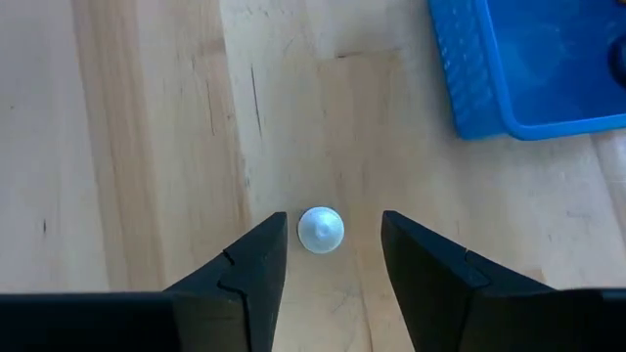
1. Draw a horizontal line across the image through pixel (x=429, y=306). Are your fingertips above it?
yes
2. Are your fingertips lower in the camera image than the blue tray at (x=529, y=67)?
yes
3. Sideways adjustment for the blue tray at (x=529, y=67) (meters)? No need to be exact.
right 0.10 m
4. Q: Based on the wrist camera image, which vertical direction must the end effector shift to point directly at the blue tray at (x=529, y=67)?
up
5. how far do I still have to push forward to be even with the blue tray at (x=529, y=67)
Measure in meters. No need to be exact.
0.08 m
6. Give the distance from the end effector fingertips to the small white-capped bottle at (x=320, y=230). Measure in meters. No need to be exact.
0.01 m
